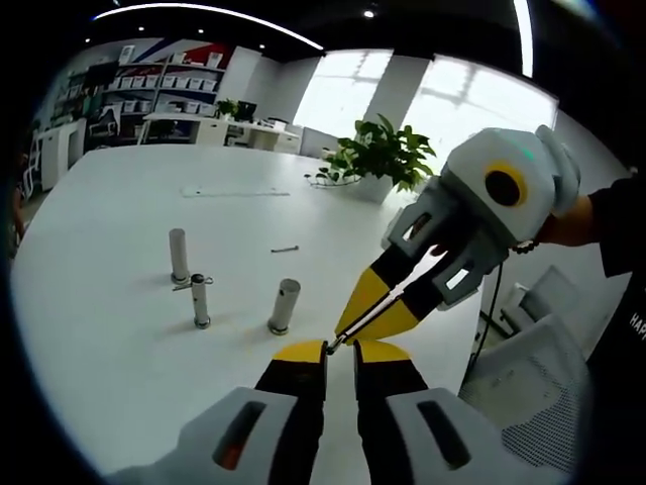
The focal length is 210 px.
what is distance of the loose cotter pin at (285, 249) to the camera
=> Seen from the camera, the loose cotter pin at (285, 249) lies at a depth of 0.35 meters.
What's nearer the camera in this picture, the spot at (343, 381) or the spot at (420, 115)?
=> Looking at the spot at (343, 381) and the spot at (420, 115), the camera sits closer to the spot at (343, 381).
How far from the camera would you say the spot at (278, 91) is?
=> The spot at (278, 91) lies at roughly 4.20 meters from the camera.
